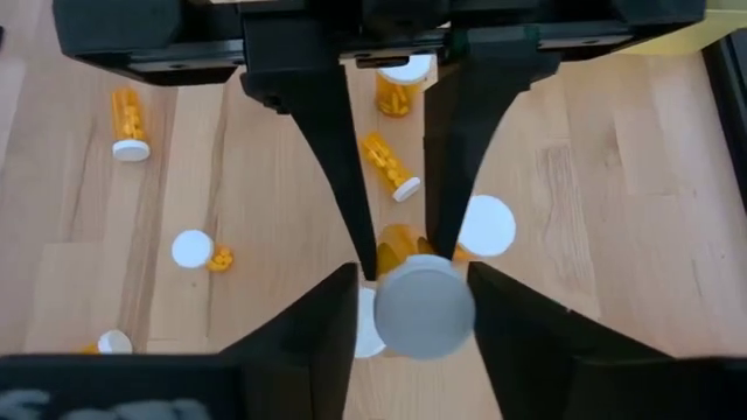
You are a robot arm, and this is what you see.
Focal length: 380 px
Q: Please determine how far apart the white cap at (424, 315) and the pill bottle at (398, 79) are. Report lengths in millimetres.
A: 240 mm or so.
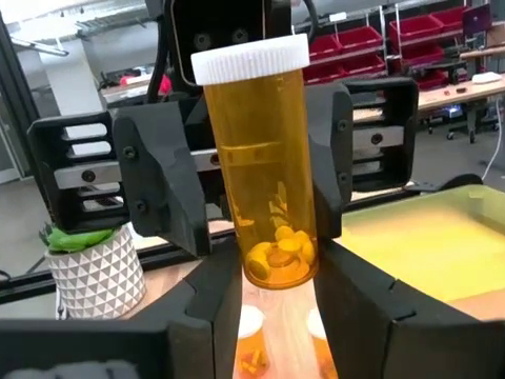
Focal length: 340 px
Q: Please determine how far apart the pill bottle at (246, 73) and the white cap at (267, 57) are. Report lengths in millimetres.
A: 6 mm or so.
